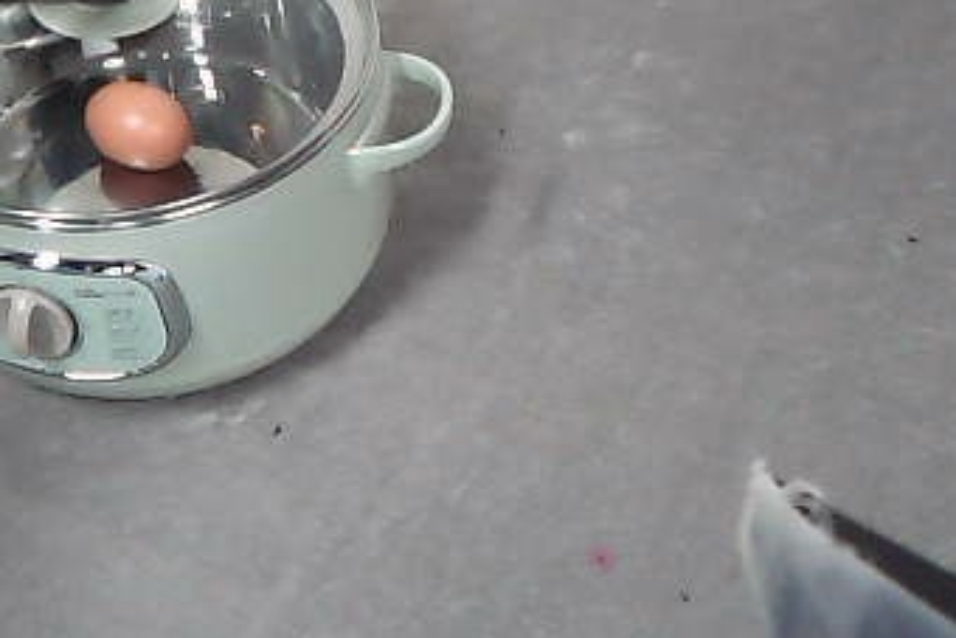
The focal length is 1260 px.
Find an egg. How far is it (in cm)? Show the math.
Location: (136, 122)
Opposite edges: (85, 126), (189, 126)
Size in the image = 189 - 85 = 104 px
Actual size ~ 5.1 cm
Depth = focal length * actual size / size in the image = 1260 * 5.1 / 104 = 61.8 cm
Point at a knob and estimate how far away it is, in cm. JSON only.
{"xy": [37, 321], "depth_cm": 52.6}
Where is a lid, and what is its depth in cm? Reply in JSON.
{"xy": [248, 18], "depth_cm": 63.8}
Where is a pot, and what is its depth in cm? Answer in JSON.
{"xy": [105, 279], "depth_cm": 51.7}
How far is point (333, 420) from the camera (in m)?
0.60
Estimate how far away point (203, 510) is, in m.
0.57
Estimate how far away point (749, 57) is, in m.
0.76
